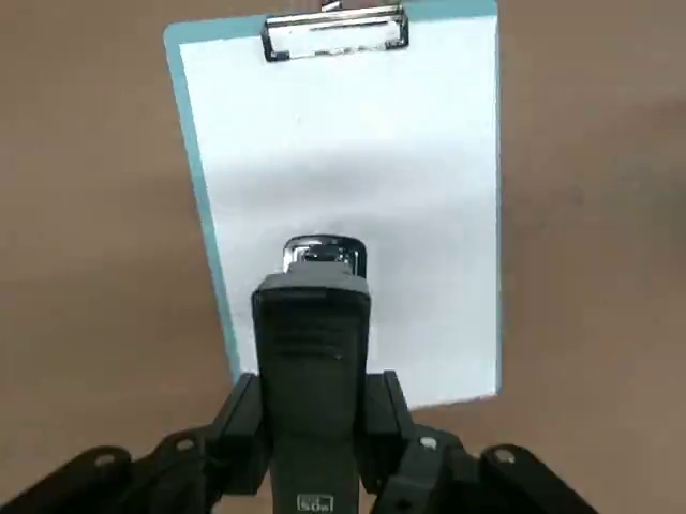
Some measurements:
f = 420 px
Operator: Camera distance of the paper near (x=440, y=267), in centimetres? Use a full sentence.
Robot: The paper near (x=440, y=267) appears at a camera distance of 32.3 centimetres.
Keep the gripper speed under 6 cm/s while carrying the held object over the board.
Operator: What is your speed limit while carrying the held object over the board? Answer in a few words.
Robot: 6 cm/s
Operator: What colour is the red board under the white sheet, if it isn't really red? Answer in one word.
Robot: Teal
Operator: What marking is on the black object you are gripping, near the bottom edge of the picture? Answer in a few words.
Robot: a small pale boxed logo
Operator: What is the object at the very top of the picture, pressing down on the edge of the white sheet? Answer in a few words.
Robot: a metal clip
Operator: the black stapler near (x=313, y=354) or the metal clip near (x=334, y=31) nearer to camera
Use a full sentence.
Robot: Between the black stapler near (x=313, y=354) and the metal clip near (x=334, y=31), the lens is nearest to the black stapler.
